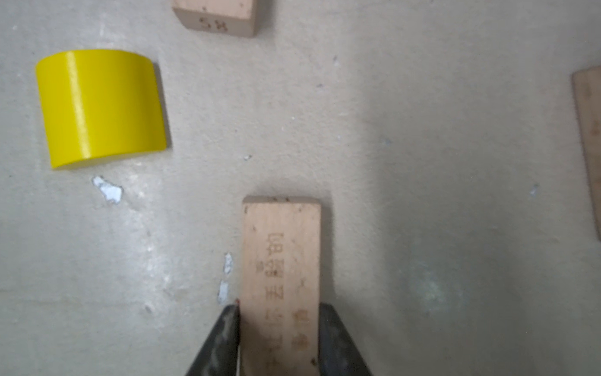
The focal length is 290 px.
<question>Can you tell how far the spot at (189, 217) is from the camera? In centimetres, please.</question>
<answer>10</answer>
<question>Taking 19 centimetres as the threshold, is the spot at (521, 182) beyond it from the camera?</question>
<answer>No</answer>
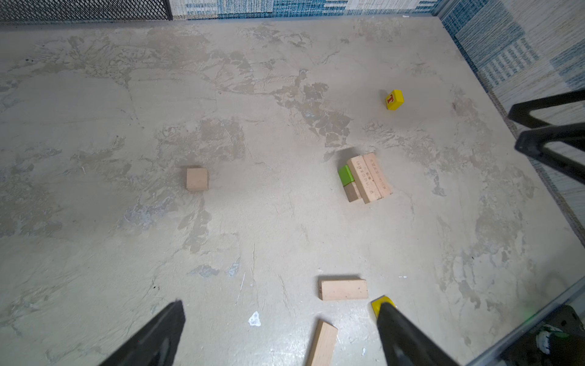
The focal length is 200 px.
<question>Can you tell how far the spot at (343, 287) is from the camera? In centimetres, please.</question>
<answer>31</answer>
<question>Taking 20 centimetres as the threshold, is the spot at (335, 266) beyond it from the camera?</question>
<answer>Yes</answer>
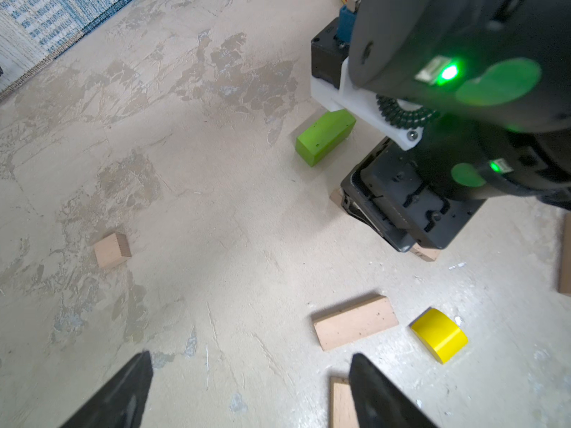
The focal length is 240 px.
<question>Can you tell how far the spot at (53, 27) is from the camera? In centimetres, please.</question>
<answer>32</answer>
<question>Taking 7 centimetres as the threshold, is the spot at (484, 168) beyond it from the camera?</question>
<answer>Yes</answer>
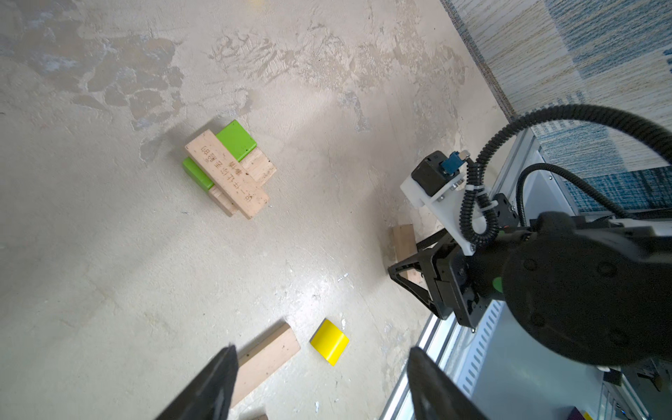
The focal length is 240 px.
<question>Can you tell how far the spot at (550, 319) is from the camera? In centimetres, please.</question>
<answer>12</answer>
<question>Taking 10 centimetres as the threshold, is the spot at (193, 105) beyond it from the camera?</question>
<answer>Yes</answer>
